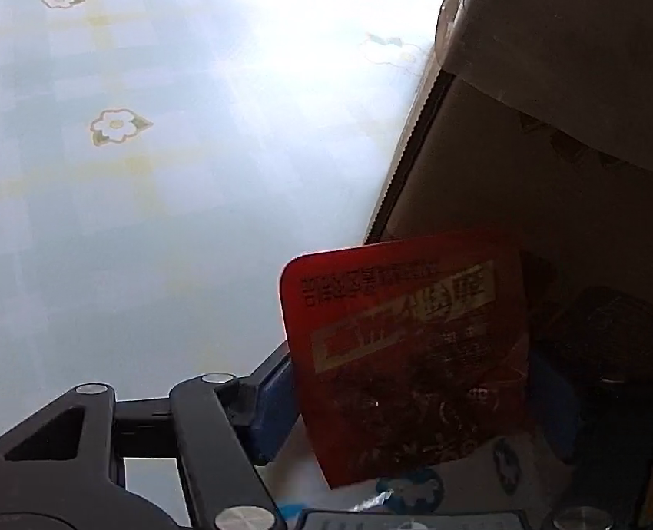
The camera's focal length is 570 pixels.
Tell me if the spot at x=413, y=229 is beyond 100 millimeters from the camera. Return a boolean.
true
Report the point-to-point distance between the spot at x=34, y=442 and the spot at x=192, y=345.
90 millimeters
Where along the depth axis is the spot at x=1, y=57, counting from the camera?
225 millimeters
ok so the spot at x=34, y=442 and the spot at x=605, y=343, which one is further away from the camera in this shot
the spot at x=605, y=343
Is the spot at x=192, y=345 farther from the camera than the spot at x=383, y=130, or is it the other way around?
the spot at x=383, y=130
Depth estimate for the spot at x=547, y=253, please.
151 millimeters
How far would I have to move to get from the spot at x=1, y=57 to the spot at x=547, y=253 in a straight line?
245 millimeters
